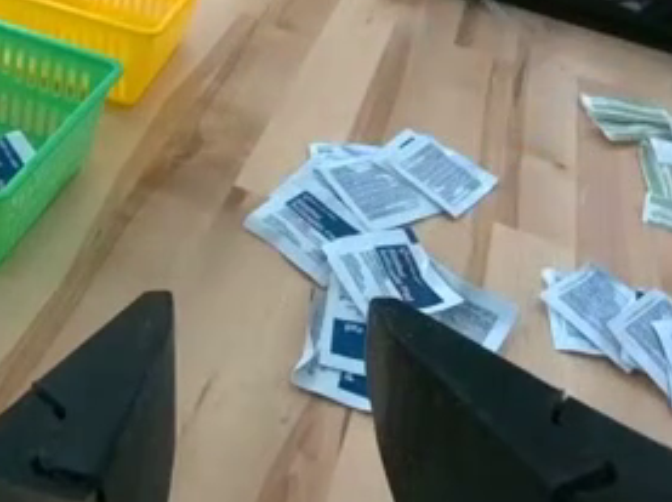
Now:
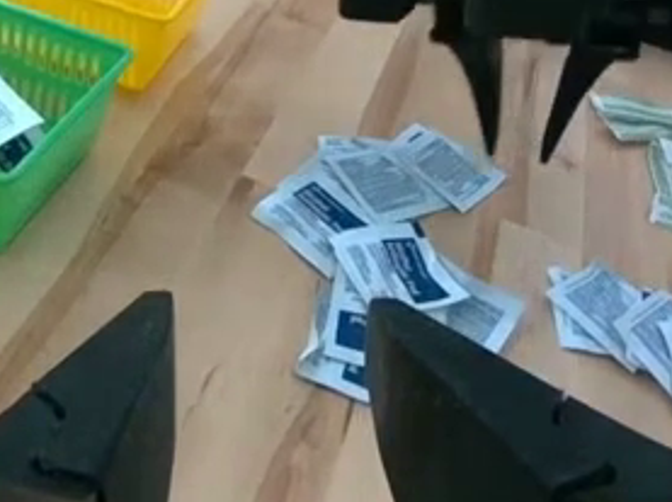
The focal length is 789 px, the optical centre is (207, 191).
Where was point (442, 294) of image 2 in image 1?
[436, 300]
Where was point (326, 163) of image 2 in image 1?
[318, 171]
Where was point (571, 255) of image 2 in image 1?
[564, 257]
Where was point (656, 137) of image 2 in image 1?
[646, 136]
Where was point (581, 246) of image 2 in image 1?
[574, 247]
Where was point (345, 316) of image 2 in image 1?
[340, 324]
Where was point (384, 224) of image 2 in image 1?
[377, 231]
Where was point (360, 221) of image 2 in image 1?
[353, 229]
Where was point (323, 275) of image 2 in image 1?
[317, 284]
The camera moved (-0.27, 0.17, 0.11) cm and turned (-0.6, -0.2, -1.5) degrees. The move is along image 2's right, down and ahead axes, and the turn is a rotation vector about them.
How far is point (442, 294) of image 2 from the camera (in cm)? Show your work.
Same point in image 1: (436, 300)
Lens distortion: small
Without the rotation = (436, 300) rotated by (0.6, 0.2, 1.5) degrees = (436, 298)
Parallax in x = 436 - 442 = -6 px, too small to triangulate
Estimated depth ≈ 34.9 cm
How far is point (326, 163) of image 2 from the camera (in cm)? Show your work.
Same point in image 1: (318, 171)
Lens distortion: small
Without the rotation = (318, 171) rotated by (0.6, 0.2, 1.5) degrees = (321, 166)
Parallax in x = 321 - 326 = -5 px, too small to triangulate
Estimated depth ≈ 41.4 cm
